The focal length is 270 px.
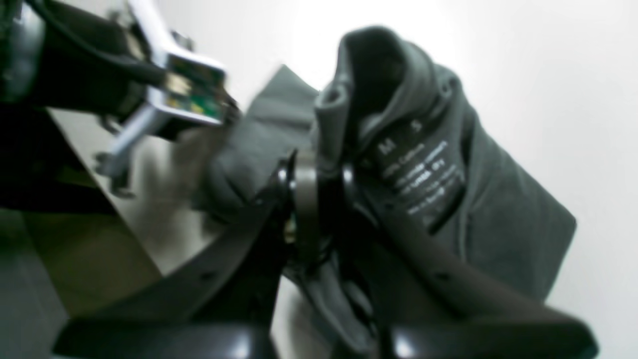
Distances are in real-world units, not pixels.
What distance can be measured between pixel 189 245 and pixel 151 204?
61mm

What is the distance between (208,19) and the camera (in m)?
0.282

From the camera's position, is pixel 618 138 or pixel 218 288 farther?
pixel 618 138

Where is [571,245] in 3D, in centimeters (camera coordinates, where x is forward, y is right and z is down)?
(20.6, 19.3, 5.0)

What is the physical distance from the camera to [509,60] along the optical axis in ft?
0.743

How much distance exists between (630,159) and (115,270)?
1535 mm

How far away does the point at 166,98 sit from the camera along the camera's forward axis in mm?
164

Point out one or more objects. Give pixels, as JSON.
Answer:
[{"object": "green circuit board", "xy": [191, 95]}, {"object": "T-shirt", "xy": [473, 209]}, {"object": "printed size label", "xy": [420, 175]}]

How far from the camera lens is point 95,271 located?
1191 mm

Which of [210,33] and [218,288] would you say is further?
[210,33]

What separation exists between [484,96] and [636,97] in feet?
0.365

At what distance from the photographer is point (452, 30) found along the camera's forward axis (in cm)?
23.7

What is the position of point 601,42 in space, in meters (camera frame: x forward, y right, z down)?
(0.215, 0.227, -0.110)

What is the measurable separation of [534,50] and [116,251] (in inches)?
58.49

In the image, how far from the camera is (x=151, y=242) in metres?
0.274

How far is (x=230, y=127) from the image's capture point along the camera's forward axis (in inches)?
10.41

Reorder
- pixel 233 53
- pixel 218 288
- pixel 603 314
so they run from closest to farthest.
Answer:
pixel 218 288 → pixel 603 314 → pixel 233 53

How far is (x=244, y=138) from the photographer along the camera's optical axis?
0.249 m
